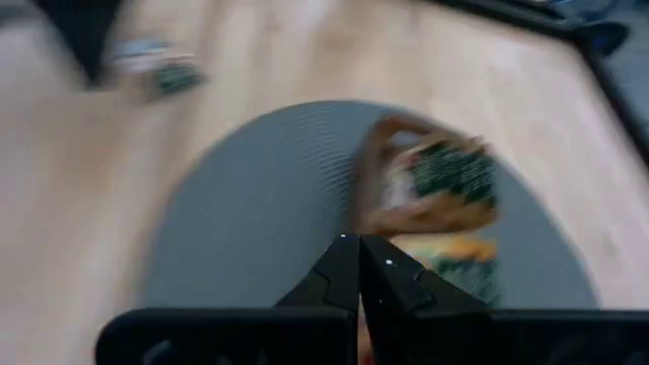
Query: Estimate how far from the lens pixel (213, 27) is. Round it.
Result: Roughly 13 in
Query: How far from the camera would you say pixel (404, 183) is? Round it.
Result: Roughly 9 in
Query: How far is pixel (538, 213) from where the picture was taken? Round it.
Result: Roughly 13 in
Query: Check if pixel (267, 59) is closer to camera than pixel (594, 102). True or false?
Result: True
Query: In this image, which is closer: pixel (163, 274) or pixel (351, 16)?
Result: Pixel (163, 274)
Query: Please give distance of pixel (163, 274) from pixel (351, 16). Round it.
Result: Roughly 14 in
